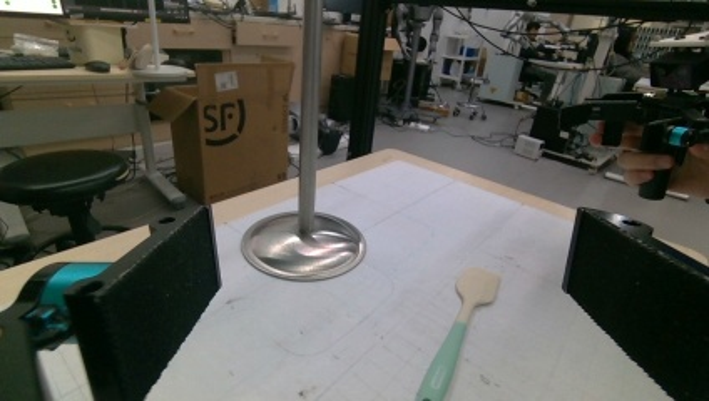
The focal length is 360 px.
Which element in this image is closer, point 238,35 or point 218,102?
point 218,102

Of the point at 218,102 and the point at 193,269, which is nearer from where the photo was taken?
the point at 193,269

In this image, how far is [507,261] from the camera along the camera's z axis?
1.511 feet

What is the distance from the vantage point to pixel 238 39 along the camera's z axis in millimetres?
2422

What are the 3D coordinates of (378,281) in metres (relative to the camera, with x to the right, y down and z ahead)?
(0.026, 0.088, 0.397)

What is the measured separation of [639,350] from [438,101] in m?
4.25

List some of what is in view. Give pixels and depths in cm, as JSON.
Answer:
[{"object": "stand", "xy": [303, 246], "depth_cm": 43.2}]

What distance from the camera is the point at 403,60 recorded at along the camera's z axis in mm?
3630

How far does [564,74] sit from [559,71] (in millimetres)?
83

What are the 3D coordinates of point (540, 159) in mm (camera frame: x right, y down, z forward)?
(1534, -340, 2980)

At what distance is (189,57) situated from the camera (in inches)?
89.25

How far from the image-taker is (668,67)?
0.35 m

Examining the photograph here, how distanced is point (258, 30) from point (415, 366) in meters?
2.66

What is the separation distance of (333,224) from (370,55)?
3.683 feet

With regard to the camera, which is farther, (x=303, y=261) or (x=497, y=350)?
(x=303, y=261)

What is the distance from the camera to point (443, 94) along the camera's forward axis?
14.650 ft

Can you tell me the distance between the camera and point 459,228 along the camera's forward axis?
1.730 ft

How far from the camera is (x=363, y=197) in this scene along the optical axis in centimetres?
58.9
